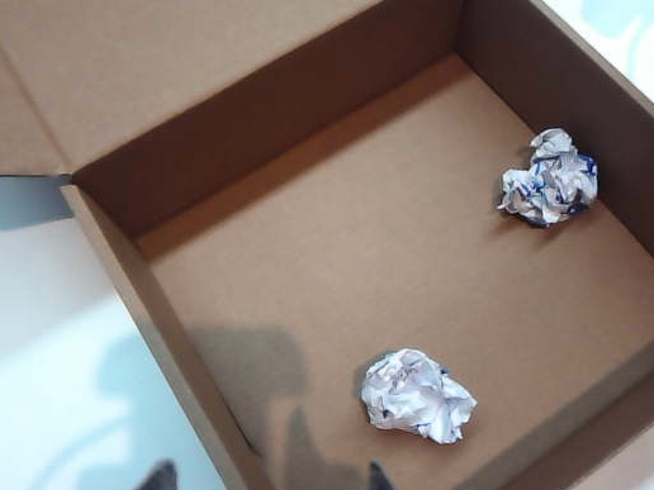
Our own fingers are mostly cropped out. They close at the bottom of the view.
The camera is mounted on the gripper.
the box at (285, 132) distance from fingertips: 0.21 m
